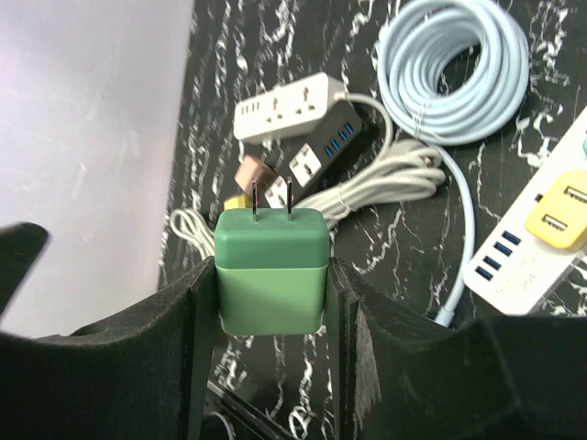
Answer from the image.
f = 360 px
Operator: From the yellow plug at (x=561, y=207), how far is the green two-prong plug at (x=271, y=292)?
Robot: 6.6 inches
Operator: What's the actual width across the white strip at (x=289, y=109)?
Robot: 2.3 inches
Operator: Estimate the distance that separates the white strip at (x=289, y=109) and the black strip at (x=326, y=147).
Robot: 3.0 inches
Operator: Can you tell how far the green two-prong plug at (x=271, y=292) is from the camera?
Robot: 5.3 inches
